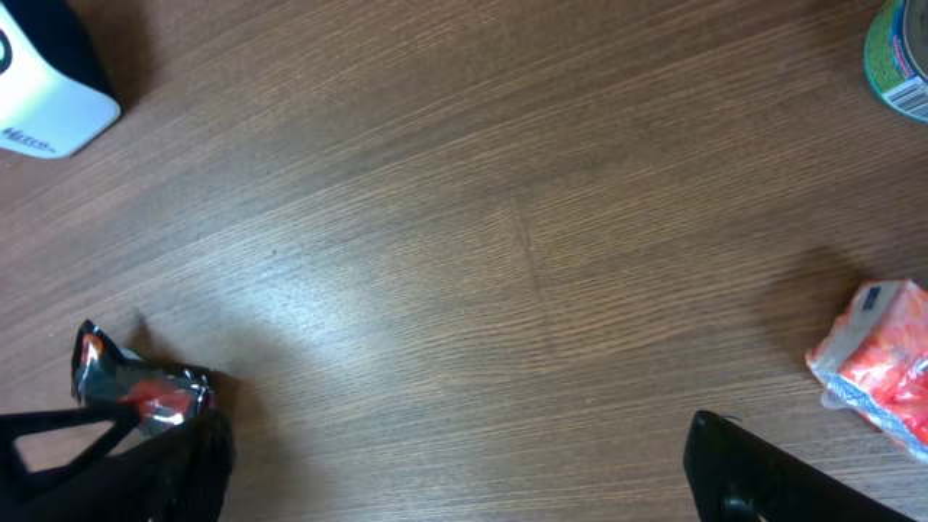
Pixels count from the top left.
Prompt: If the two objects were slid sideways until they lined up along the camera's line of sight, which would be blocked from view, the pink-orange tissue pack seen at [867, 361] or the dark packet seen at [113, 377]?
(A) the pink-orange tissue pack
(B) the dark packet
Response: (B)

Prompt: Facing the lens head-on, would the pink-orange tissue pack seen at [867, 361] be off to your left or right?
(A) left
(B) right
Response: (A)

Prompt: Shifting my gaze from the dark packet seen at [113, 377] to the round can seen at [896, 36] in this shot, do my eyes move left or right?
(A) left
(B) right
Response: (B)

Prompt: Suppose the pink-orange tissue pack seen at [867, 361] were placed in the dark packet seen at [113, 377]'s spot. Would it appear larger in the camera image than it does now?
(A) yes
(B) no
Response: (B)

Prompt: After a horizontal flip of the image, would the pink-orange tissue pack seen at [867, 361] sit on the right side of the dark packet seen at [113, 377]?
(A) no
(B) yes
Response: (A)

